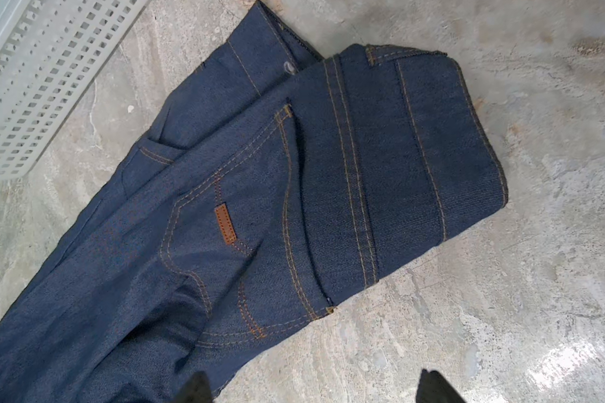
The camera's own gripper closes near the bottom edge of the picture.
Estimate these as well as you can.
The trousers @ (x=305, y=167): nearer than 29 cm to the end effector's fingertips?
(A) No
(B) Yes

B

